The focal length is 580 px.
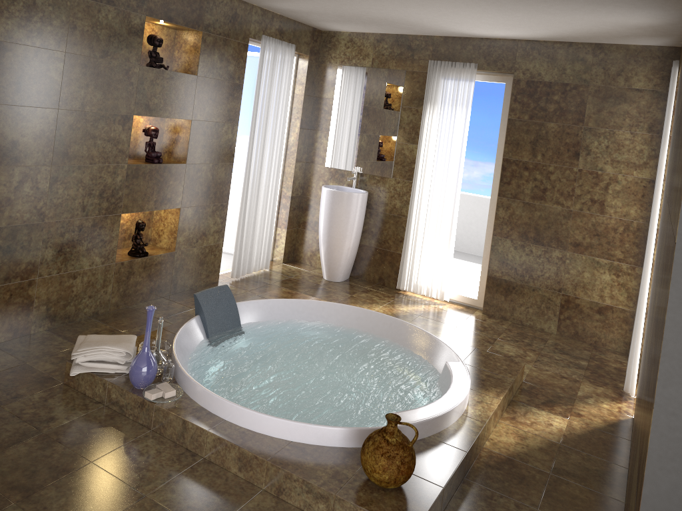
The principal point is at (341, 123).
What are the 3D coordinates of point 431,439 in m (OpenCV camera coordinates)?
(0.43, 1.52, 2.76)

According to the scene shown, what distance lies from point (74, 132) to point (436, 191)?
3194 millimetres

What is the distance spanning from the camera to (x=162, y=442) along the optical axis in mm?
2669

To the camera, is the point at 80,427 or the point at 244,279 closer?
the point at 80,427

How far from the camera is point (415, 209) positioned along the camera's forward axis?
555 centimetres

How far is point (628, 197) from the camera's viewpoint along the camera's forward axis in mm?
4680

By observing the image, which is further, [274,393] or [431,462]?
[274,393]

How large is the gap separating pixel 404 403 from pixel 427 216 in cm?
245

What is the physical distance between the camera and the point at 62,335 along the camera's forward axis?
3649 mm

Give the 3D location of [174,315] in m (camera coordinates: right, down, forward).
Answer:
(-1.23, 1.41, 4.23)

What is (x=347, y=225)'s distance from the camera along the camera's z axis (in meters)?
5.49

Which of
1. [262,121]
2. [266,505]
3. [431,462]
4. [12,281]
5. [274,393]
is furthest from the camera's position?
[262,121]

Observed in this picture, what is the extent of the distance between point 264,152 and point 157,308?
5.61ft

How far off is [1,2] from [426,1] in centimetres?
267

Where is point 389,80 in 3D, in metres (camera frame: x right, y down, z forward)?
(0.48, -0.43, 5.76)

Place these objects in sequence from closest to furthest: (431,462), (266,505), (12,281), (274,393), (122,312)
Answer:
(266,505) < (431,462) < (274,393) < (12,281) < (122,312)

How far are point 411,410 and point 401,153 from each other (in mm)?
3038

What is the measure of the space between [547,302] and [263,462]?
3264mm

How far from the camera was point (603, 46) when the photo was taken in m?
4.83

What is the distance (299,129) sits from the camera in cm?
601

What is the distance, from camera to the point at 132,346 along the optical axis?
10.2ft

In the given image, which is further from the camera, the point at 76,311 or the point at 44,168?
the point at 76,311

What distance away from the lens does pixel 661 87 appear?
4.61 m
